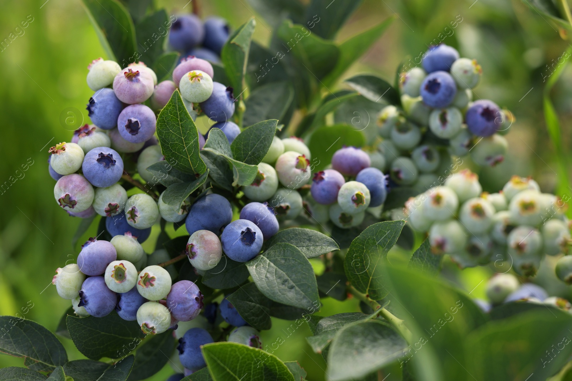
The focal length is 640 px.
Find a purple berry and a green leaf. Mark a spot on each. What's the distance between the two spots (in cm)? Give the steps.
Purple berry: at (185, 300), depth: about 20.6 cm
Green leaf: at (179, 137), depth: about 20.2 cm
Gap across the image: about 5.2 cm
Depth gap = 20.6 - 20.2 = 0.4 cm
Straight-line distance = sqrt(gap across the image^2 + depth gap^2) = sqrt(5.2^2 + 0.4^2) = 5.2 cm
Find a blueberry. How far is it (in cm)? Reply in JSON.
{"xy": [209, 214], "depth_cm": 21.2}
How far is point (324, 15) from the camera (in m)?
0.315
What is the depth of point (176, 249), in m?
0.227
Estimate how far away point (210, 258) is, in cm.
20.6
